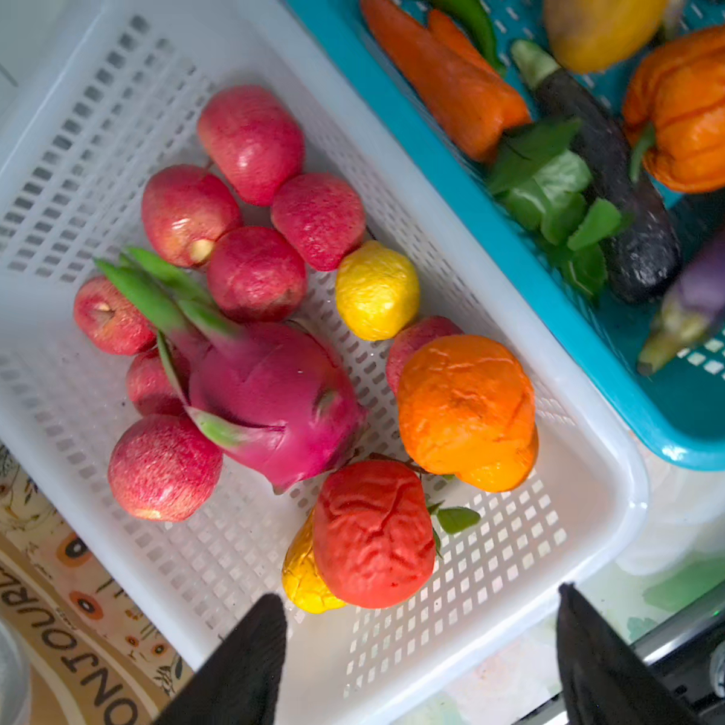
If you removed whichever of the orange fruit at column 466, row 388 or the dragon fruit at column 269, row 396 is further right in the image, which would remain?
the dragon fruit
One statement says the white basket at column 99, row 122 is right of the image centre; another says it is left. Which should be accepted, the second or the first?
the second
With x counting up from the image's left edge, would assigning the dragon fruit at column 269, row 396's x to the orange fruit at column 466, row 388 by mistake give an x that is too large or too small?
too small
